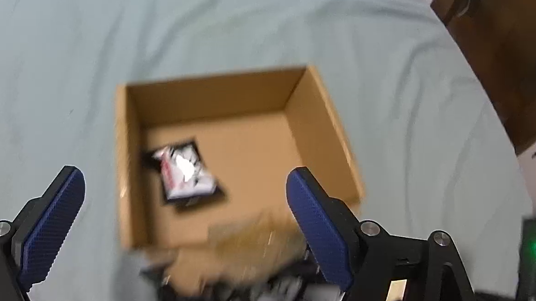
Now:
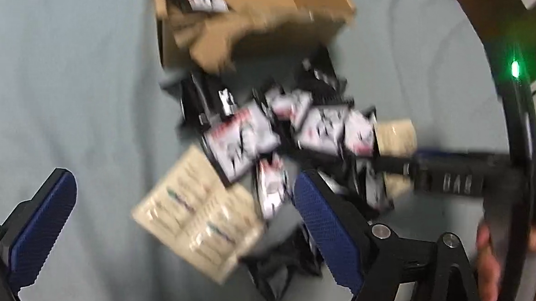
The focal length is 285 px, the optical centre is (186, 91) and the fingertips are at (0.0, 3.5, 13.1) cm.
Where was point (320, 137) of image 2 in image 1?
out of view
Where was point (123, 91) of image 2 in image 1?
[102, 284]
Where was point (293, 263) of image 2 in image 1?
out of view
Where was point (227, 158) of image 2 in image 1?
out of view
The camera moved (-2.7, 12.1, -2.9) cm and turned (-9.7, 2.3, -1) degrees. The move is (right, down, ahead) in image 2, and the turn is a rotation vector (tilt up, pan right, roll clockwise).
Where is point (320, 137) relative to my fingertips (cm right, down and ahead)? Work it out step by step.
Match in image 1: out of view, so can't triangulate
Estimated depth ≈ 21.1 cm
Right of the camera ≈ 10.9 cm
Down from the camera ≈ 3.8 cm
Offset = (right, down, depth) - fingertips = (10.9, 3.8, 21.1) - (0.0, 3.5, 13.1) = (10.9, 0.3, 8.0) cm
Between the fingers? no
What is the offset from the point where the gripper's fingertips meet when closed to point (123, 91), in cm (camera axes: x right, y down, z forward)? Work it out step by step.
Match in image 1: (102, 284)
Lens distortion: too large to triangulate
Estimated depth ≈ 24.9 cm
Right of the camera = (x - centre x) * depth / focal length = (123 - 186) * 24.9 / 285 = -5.5 cm
Down from the camera = (y - centre y) * depth / focal length = (91 - 91) * 24.9 / 285 = 0.0 cm
Offset = (right, down, depth) - fingertips = (-5.5, 0.0, 24.9) - (0.0, 3.5, 13.1) = (-5.5, -3.5, 11.8) cm
Between the fingers? no
